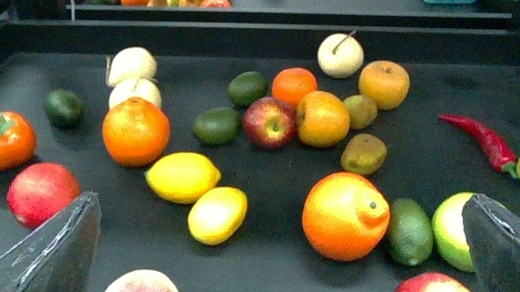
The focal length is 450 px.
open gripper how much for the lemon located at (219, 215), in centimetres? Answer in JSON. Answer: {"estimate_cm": 8.2}
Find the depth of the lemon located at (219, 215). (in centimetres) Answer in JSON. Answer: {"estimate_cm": 53.7}
